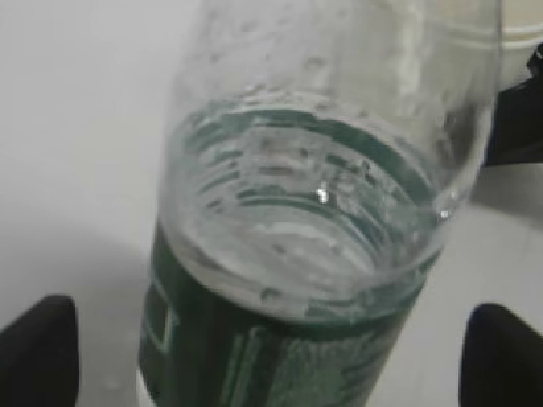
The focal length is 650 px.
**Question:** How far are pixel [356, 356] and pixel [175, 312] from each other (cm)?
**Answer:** Roughly 3.5 cm in a straight line.

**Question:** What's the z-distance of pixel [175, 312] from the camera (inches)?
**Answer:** 4.9 in.

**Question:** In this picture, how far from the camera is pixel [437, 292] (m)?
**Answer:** Somewhere near 0.227 m.

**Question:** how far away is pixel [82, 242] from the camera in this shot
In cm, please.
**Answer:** Looks like 21.5 cm.

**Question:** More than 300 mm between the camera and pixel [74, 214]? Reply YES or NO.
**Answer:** NO.

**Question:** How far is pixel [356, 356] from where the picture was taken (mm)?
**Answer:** Depth: 121 mm.

